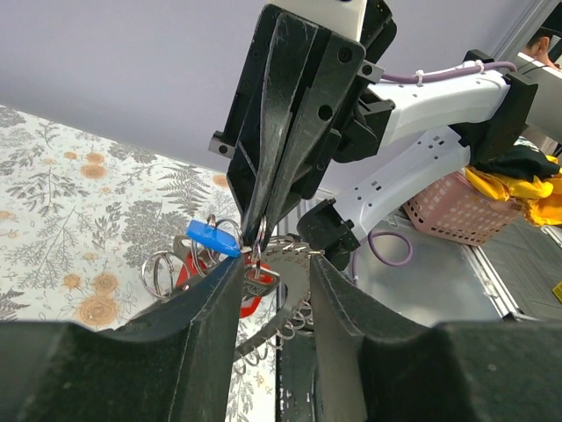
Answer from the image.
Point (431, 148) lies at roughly eighteen inches from the camera.
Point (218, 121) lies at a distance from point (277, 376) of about twenty inches.
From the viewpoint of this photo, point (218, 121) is twenty-nine inches away.
